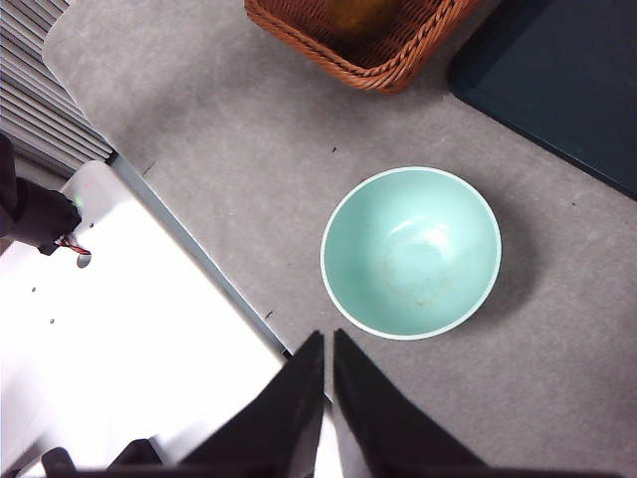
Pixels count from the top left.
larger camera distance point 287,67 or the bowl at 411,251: point 287,67
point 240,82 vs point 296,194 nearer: point 296,194
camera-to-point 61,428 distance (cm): 41.8
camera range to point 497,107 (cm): 36.0
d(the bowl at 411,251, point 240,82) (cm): 26.6
